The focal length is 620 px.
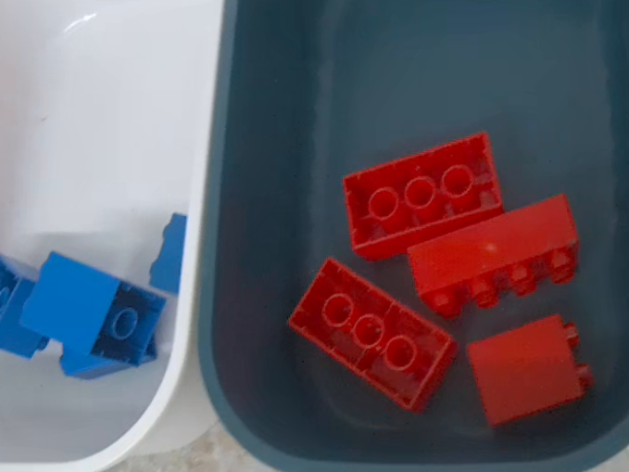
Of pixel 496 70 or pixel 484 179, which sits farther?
pixel 496 70

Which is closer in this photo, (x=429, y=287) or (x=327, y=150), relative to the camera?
(x=429, y=287)

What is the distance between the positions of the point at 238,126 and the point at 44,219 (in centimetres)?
15.5

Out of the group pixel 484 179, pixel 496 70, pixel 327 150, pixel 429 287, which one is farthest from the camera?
pixel 327 150

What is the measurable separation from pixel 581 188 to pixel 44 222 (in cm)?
27.4

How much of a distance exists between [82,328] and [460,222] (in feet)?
0.52

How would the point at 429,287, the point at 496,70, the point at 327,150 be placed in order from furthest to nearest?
1. the point at 327,150
2. the point at 496,70
3. the point at 429,287

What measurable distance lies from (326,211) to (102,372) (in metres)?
0.13

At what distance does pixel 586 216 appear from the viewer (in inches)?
9.74

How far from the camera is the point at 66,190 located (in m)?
0.36

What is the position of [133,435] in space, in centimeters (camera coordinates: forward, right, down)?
(23.0, -6.2, 6.7)

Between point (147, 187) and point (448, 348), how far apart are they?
183mm

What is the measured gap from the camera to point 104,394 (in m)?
0.32

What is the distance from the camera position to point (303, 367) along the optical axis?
27.1cm

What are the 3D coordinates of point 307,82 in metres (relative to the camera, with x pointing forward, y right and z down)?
(0.313, -0.001, -0.066)

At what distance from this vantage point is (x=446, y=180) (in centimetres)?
25.5

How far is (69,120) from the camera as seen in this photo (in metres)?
0.38

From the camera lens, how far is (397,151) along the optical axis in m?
0.29

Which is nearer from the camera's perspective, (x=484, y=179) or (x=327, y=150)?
(x=484, y=179)

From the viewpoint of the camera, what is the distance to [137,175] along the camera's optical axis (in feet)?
1.15

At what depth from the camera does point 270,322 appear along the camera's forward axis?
26.1 centimetres

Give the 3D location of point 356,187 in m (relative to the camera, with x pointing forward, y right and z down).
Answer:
(0.272, 0.019, -0.018)

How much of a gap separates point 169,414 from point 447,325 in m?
0.11
